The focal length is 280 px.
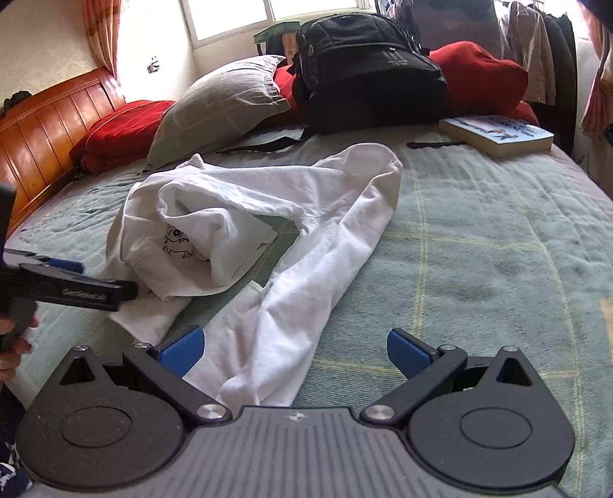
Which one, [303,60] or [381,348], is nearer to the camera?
[381,348]

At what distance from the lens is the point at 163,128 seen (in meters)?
0.707

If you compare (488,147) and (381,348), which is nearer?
(381,348)

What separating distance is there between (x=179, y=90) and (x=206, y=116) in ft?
6.240

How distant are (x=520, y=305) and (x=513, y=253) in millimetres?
72

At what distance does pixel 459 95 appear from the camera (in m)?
0.572

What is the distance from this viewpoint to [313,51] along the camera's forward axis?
0.507 m

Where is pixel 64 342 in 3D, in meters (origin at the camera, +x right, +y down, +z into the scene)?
(-0.282, 0.096, 0.251)

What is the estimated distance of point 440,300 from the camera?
0.214 m

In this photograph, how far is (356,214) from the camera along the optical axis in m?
0.270

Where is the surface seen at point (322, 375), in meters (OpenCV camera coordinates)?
(0.018, 0.078, 0.187)

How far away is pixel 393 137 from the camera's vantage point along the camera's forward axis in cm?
51.1

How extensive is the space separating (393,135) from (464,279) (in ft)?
1.353

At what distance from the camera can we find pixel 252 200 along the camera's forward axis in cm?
26.5

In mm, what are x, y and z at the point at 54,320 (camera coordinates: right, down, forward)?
(-338, 80, 285)

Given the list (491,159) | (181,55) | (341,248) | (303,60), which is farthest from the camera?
(181,55)

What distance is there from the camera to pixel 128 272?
0.247 meters

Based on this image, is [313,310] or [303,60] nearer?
[313,310]

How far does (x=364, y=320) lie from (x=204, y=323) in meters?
0.139

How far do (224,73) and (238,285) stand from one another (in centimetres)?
80.4

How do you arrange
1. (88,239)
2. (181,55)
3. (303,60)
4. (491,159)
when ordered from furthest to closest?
(181,55)
(303,60)
(88,239)
(491,159)

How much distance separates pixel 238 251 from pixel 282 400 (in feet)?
0.490

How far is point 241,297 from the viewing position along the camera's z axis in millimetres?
253
